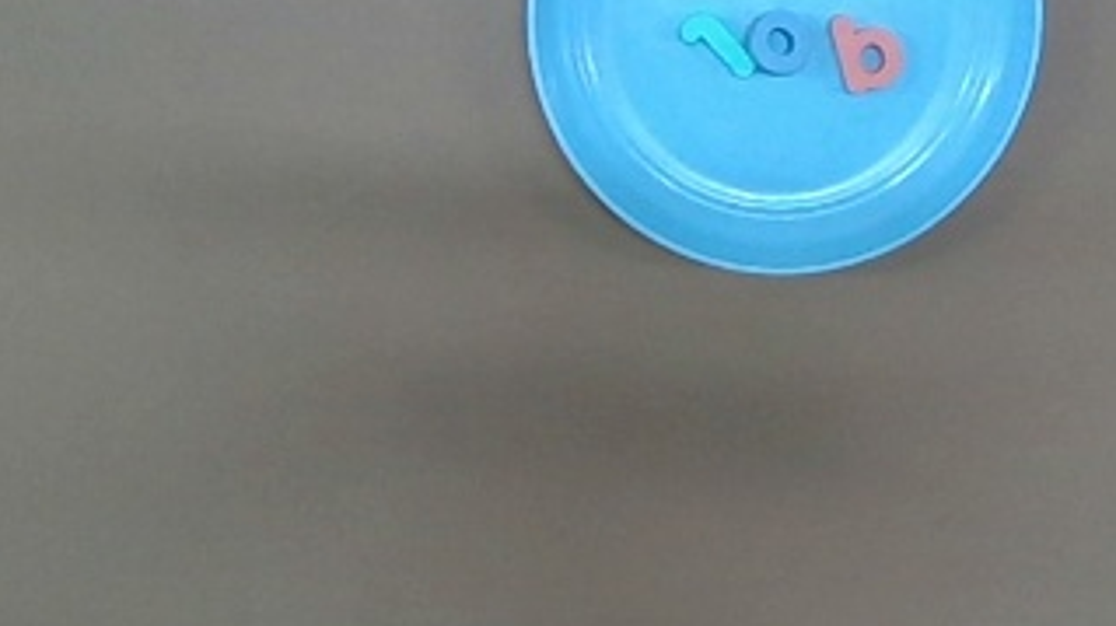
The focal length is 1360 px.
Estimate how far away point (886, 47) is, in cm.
54.1
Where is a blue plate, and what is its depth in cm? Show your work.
Pixel: (645, 138)
Edge pixels: (526, 17), (1044, 17)
Span in the image = 1044 - 526 = 518 px
True span ≈ 20.0 cm
Depth = focal length * true span / span in the image = 1360 * 20.0 / 518 = 52.5 cm
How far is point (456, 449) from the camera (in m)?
0.576
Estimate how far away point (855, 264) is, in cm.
54.2
